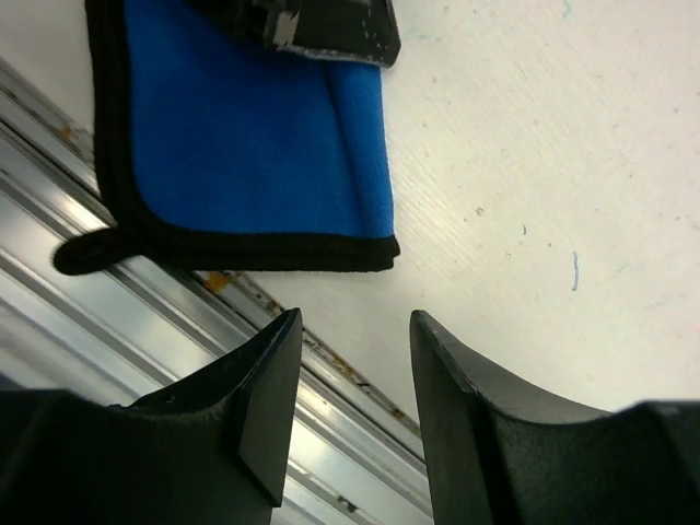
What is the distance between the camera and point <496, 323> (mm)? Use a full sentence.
The image puts point <496, 323> at a depth of 258 mm.

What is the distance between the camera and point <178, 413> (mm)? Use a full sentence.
The image puts point <178, 413> at a depth of 59 mm.

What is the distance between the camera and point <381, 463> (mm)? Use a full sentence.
The image puts point <381, 463> at a depth of 257 mm.

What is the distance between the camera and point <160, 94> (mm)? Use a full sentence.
The image puts point <160, 94> at a depth of 198 mm.

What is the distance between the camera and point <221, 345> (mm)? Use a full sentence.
The image puts point <221, 345> at a depth of 229 mm.

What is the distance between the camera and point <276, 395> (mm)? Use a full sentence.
The image puts point <276, 395> at a depth of 106 mm.

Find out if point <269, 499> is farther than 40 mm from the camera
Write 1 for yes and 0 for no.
1

